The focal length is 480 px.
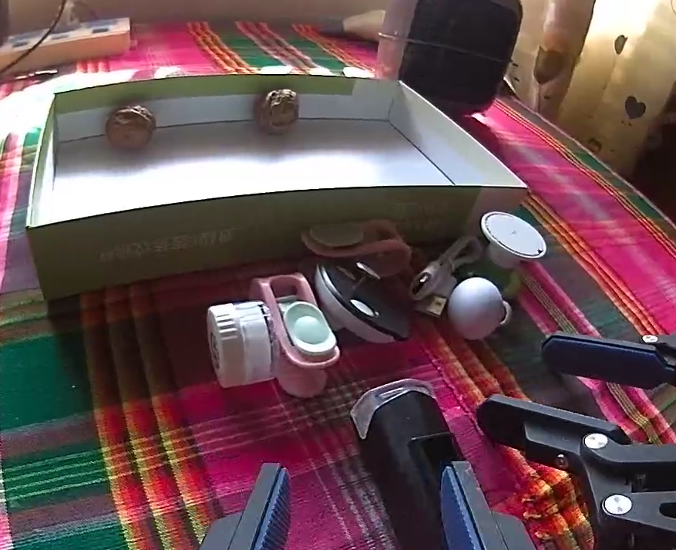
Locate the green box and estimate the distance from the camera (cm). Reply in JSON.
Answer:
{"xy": [243, 232], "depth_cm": 18.6}

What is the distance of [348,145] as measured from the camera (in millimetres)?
307

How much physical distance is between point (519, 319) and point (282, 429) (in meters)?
0.129

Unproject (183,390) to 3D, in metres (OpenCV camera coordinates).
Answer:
(-0.053, 0.038, 0.152)

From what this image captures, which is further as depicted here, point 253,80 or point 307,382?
point 253,80

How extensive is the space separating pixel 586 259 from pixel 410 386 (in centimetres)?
19.6

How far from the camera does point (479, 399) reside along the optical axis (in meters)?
0.174

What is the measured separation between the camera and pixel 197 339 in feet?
0.555

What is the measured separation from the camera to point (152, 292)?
18.0cm

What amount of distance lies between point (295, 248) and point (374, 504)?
4.42 inches

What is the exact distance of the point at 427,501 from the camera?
11.7 cm

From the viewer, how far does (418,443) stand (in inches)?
5.07

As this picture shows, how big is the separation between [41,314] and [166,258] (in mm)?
56

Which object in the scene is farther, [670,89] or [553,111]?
[670,89]

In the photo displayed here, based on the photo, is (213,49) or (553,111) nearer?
(213,49)

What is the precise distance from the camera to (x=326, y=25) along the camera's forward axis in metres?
0.574

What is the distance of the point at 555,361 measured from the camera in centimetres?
19.0

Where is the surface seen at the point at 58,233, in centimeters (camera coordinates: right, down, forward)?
(-9.9, -1.8, 14.8)
